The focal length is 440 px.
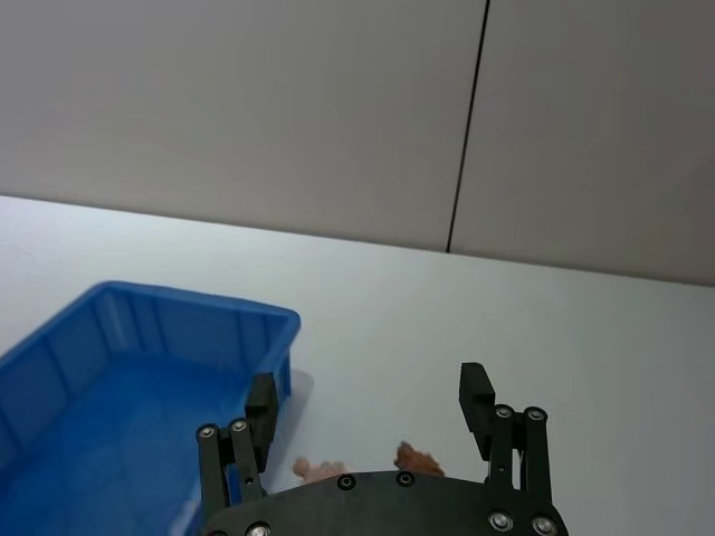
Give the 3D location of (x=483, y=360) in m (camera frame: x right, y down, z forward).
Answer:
(0.119, 0.086, 0.410)

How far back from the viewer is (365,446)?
32.7 centimetres

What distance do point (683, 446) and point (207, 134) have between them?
58.8cm

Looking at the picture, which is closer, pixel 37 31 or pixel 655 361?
pixel 655 361

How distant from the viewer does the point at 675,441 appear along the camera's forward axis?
338 millimetres

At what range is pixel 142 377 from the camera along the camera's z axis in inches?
14.47

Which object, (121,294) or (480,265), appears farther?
(480,265)

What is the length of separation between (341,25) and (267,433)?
1.484 feet

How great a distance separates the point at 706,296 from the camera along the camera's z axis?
0.507 m

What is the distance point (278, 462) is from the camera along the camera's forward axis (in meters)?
0.313

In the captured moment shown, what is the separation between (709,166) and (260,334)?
1.622 ft

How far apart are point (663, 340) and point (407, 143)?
344 mm

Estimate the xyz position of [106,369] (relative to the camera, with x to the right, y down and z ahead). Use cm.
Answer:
(-21.2, 8.6, 37.2)

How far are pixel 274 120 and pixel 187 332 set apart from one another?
29.5cm

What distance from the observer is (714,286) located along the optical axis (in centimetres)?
53.0

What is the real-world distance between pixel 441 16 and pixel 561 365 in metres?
0.368

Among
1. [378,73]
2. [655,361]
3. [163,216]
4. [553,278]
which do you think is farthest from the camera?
[163,216]

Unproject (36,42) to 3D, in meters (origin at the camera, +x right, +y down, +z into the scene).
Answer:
(-0.398, -0.282, 0.544)

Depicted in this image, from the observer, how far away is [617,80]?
17.50 inches

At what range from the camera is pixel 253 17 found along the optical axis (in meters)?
0.486

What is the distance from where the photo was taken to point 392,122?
514 millimetres

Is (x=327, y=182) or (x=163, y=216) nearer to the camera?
(x=327, y=182)

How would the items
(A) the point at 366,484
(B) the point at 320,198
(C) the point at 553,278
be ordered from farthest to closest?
1. (B) the point at 320,198
2. (C) the point at 553,278
3. (A) the point at 366,484
